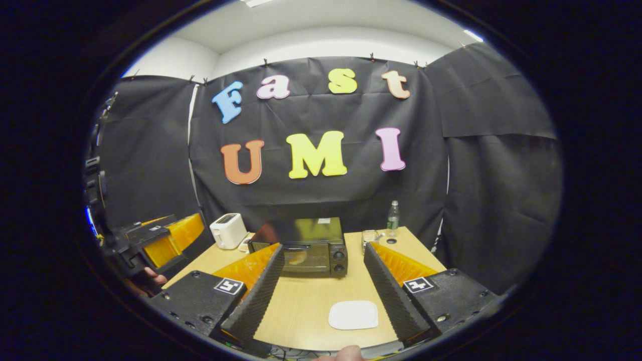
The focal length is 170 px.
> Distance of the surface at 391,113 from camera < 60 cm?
No
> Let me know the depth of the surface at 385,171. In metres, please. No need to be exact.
0.96 m
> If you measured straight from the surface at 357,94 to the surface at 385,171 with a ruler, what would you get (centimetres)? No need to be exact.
64 cm
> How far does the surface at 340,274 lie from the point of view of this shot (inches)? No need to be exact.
22 in
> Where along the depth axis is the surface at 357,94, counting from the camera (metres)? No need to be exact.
0.93 m
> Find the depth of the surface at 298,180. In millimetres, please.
1008 mm
